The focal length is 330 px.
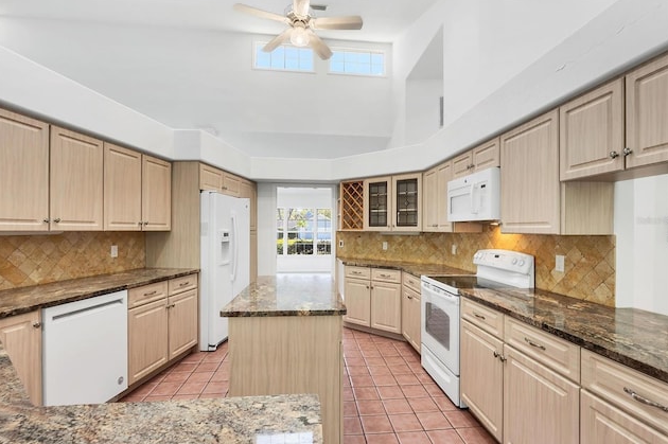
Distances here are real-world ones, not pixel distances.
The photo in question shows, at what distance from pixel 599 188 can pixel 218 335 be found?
3.70 meters

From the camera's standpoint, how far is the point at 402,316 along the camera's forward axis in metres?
3.88

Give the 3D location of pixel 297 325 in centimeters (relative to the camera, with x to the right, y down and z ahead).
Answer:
(-21, 60, 188)

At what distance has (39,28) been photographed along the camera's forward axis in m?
4.69

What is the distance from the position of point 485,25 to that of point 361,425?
349 cm

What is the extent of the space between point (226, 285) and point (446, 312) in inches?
99.1

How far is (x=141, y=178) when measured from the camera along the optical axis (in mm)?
3220

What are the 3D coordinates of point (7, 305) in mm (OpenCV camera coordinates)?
(-1866, 480, 1885)

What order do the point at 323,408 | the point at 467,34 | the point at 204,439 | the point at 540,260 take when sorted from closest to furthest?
the point at 204,439, the point at 323,408, the point at 540,260, the point at 467,34

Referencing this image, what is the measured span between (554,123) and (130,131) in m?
3.32

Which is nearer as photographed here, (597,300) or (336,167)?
(597,300)

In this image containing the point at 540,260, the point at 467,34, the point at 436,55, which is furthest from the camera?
the point at 436,55

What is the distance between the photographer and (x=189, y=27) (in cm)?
480

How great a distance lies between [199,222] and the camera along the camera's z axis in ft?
12.0

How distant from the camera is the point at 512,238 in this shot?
110 inches

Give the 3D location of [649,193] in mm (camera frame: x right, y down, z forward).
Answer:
(1709, -155, 1768)

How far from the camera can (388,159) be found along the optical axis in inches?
170

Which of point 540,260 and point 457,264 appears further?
point 457,264

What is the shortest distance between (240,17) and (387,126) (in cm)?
270

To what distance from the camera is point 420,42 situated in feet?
14.6

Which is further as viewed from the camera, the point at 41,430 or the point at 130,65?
the point at 130,65

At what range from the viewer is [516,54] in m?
2.55

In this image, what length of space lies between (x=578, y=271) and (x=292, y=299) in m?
1.85
